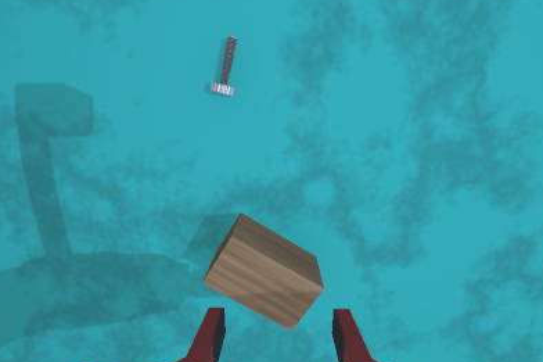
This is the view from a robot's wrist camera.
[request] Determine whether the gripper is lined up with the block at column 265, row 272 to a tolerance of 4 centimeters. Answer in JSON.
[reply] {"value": true}
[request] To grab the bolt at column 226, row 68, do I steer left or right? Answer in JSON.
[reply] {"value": "left"}
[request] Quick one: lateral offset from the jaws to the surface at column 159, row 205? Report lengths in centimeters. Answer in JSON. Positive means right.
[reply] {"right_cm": -8.3}
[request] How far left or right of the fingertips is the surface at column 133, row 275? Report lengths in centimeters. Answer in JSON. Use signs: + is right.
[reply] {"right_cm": -10.9}
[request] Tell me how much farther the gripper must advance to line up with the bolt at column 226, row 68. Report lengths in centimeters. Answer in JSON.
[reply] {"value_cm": 4.8}
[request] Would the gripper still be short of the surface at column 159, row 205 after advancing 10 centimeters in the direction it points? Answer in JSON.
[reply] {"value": false}
